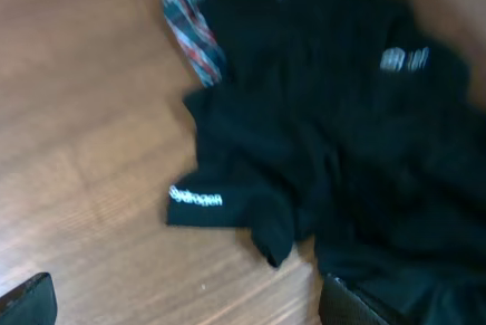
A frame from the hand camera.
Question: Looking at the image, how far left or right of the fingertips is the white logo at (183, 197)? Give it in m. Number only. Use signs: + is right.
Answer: -0.014

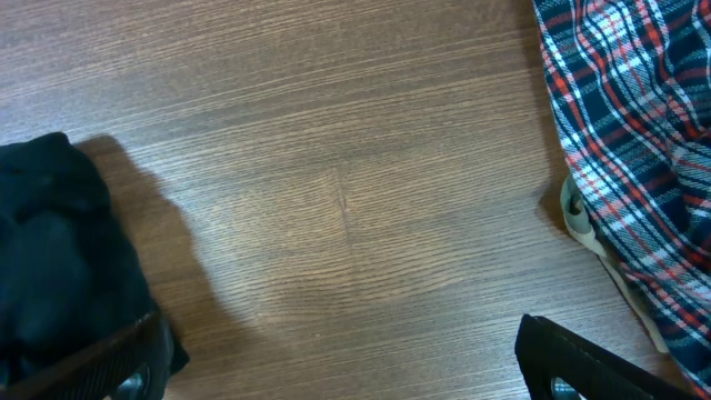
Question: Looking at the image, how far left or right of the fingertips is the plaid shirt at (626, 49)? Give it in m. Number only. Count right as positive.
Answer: +0.186

